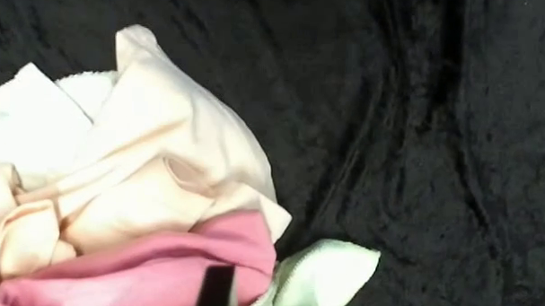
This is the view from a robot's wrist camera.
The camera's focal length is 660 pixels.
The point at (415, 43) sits 48.4 centimeters from the camera.
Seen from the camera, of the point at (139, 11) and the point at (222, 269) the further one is the point at (139, 11).
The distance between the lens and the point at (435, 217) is 53.6 centimeters.
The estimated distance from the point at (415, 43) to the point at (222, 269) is 36.6 centimeters.
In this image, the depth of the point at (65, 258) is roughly 40.1 centimeters.
